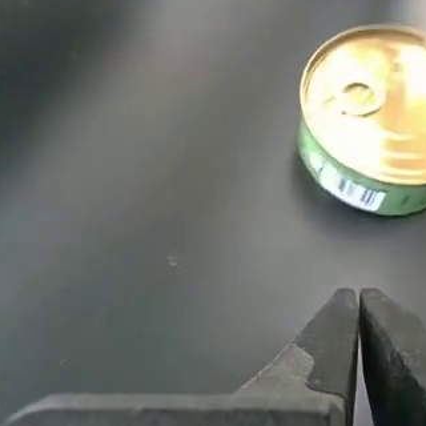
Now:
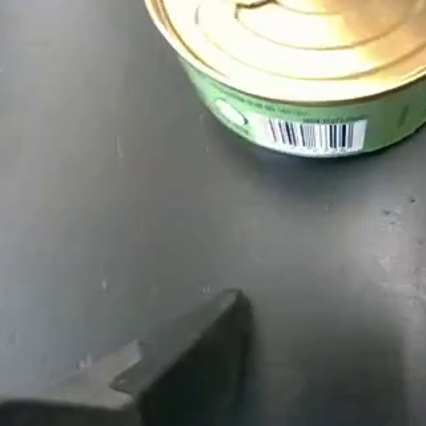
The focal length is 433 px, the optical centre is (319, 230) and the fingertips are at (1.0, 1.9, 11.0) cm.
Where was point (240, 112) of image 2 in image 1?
[323, 163]
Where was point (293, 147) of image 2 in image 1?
[339, 192]
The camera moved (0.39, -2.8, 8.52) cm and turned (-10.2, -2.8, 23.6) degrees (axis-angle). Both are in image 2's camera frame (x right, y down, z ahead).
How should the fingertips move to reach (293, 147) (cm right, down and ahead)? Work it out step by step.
In image 1: (339, 192)
Lens distortion: too large to triangulate
Depth by eye ≈ 10.5 cm
Right of the camera = (x − centre x) × depth / focal length = (293 − 319) × 10.5 / 433 = -0.6 cm
Down from the camera = (y − centre y) × depth / focal length = (147 − 230) × 10.5 / 433 = -2.0 cm
From the fingertips = (right, down, depth) − fingertips = (-0.6, -2.0, 10.5) − (1.0, 1.9, 11.0) = (-1.6, -3.9, -0.5) cm
Between the fingers? no
